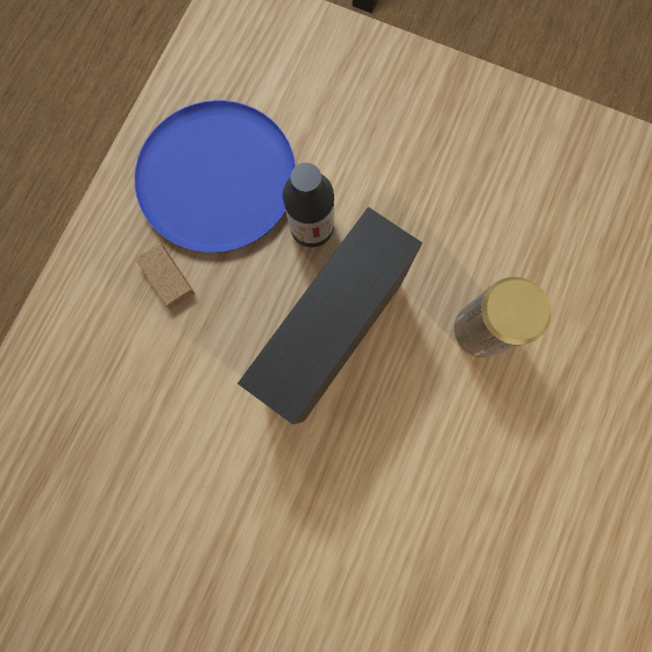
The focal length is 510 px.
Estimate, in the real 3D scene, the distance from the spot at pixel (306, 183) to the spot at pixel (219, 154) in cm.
Approx. 20 cm
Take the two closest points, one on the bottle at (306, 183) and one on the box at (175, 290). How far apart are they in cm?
Approx. 14 cm
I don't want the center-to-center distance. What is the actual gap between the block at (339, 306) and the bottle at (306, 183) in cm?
Approx. 4 cm
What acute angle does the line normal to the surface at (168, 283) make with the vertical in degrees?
Approx. 0 degrees
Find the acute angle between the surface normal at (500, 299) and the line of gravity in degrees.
Approx. 0 degrees
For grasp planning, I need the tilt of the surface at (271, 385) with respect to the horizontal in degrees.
Approx. 0 degrees
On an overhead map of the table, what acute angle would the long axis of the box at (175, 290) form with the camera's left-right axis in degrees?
Approx. 55 degrees
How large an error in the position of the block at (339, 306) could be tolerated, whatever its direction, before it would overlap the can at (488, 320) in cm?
Approx. 7 cm
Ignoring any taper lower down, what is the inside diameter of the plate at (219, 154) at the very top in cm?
Approx. 20 cm
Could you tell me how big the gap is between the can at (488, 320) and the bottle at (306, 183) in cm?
Approx. 18 cm
